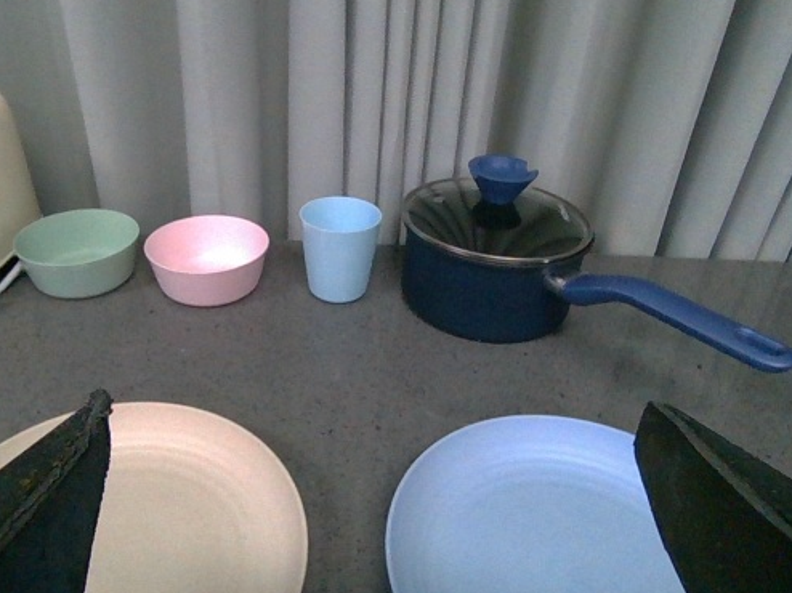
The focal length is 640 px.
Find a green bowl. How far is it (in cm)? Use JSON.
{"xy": [92, 238], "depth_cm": 65.8}
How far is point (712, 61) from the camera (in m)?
0.573
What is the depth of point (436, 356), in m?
0.534
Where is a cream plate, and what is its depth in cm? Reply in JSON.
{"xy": [198, 560], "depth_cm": 35.7}
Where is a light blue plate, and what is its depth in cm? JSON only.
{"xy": [526, 550], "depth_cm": 37.2}
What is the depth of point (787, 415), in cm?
48.3
